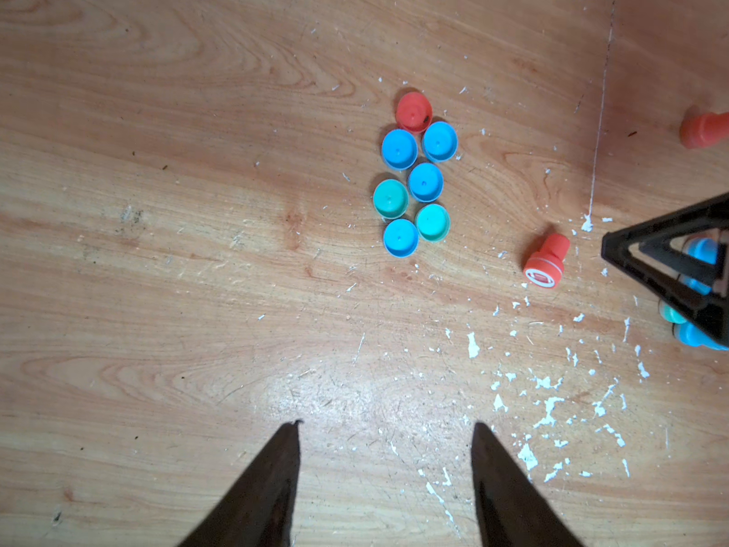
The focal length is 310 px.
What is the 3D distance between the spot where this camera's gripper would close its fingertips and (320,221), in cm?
15.6

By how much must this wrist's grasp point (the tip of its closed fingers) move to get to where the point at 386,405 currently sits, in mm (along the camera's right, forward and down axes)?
(12, 147, 49)

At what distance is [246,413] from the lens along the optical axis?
0.230m

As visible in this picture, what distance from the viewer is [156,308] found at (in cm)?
21.5

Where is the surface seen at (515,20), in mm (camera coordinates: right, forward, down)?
(118, 227, -185)

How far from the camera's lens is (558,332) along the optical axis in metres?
0.259

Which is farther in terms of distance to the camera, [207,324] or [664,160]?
[664,160]

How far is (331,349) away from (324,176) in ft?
0.391

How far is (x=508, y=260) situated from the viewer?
246 mm

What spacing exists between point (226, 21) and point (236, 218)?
12.0 cm

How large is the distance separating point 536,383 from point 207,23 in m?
0.353

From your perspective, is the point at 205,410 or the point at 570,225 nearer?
the point at 205,410

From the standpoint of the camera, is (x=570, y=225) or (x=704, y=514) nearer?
(x=570, y=225)

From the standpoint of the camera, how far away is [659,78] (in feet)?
0.817

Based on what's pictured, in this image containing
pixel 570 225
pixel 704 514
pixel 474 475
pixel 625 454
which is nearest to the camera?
pixel 474 475

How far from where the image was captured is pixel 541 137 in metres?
0.239

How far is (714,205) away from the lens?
5.16 inches

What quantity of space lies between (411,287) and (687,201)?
0.273 meters

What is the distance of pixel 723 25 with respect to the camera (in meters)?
0.253

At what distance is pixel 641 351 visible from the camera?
0.895 feet

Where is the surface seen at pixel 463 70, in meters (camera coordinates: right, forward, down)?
(0.076, 0.226, -0.145)

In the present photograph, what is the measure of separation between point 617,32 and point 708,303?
229mm

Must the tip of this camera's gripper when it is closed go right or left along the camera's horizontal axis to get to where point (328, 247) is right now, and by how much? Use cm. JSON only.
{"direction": "left", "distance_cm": 3.1}

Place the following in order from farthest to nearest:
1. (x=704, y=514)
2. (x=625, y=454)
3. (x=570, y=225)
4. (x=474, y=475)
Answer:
(x=704, y=514) → (x=625, y=454) → (x=570, y=225) → (x=474, y=475)

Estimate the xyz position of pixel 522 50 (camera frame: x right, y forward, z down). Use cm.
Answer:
(12.5, 23.1, -16.5)

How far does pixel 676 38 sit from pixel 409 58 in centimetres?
24.6

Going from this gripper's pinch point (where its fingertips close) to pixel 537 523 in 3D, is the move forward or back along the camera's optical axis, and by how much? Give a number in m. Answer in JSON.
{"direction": "back", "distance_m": 0.037}
